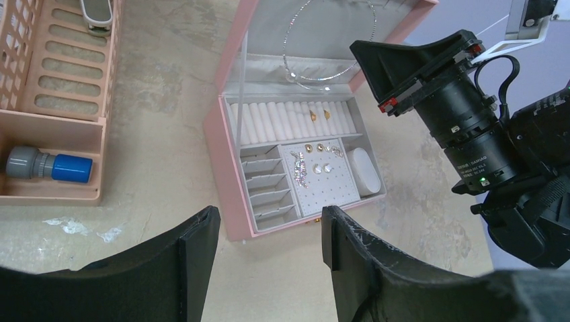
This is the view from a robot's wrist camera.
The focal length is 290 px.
**The point at [462, 247]: more than 13 inches from the lens or not? True or false?**
true

**Which is further off, the point at [151, 109] or the point at [32, 151]?**
the point at [151, 109]

**Based on this photo, what's the distance between the point at [276, 276] and the point at [441, 62] (inches)? Round it. Don't use digits.**
thirteen inches

**Of the point at [276, 276] and the point at [441, 62], which is a longer way from the camera?**
the point at [276, 276]

